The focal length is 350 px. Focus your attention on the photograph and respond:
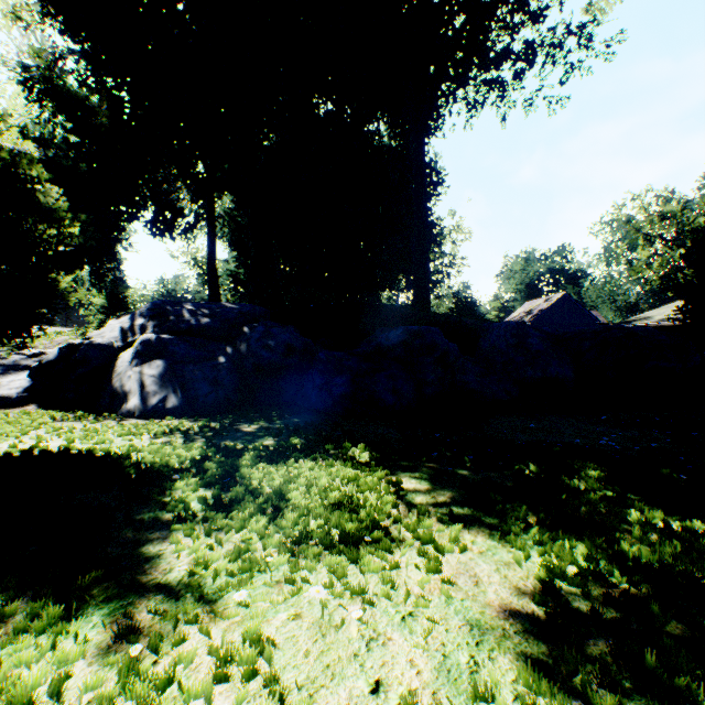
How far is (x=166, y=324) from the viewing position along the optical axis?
9.66 m

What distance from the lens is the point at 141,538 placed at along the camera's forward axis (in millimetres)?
2639

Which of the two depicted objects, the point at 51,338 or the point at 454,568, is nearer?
the point at 454,568

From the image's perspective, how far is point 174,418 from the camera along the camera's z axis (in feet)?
22.9

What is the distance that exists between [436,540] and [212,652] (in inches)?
64.5

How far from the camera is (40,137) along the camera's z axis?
1096 inches

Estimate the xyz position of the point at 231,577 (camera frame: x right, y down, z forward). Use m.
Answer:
(-0.73, 1.37, 2.14)

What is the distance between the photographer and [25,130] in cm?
3112

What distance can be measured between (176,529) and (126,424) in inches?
192

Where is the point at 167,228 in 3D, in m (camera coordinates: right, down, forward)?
(-13.70, -9.20, 26.17)

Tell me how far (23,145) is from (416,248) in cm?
1222

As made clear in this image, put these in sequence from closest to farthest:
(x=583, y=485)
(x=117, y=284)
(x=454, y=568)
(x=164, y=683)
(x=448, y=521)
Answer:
(x=164, y=683) → (x=454, y=568) → (x=448, y=521) → (x=583, y=485) → (x=117, y=284)

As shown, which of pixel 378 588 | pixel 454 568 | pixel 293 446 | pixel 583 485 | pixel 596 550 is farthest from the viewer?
pixel 293 446

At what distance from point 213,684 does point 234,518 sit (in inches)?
61.6

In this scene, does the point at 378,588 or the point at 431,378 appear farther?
the point at 431,378

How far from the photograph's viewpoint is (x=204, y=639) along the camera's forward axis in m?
1.63

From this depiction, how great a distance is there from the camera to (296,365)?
28.3ft

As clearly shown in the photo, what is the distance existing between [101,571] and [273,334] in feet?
24.3

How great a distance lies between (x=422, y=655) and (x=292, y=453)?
3487 mm

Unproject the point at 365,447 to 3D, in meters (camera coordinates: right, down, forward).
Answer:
(0.18, 1.39, 5.14)

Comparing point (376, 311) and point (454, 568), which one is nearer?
point (454, 568)

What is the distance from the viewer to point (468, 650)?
160 cm

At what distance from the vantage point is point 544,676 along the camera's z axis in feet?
4.86
